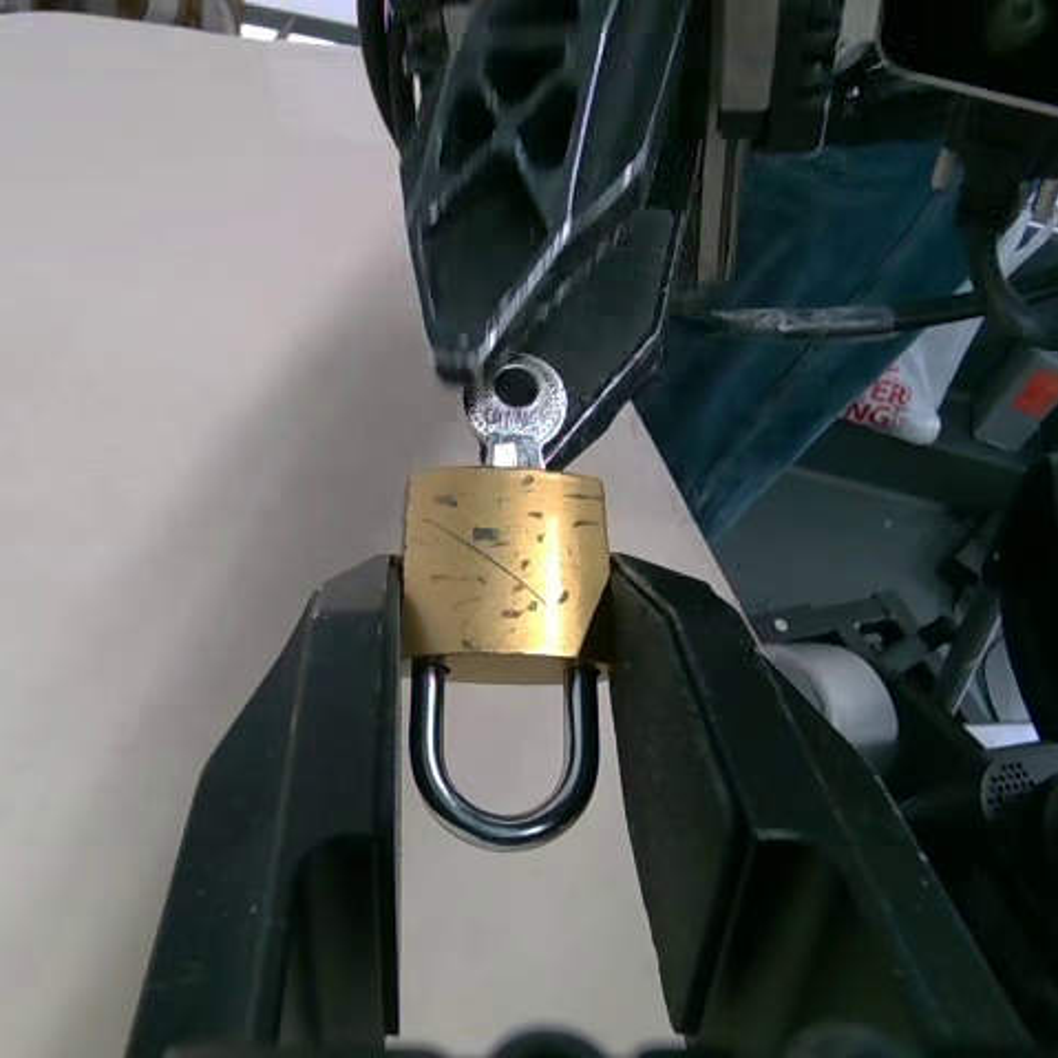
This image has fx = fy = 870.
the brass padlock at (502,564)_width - 2.3cm
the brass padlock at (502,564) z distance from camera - 9.2cm
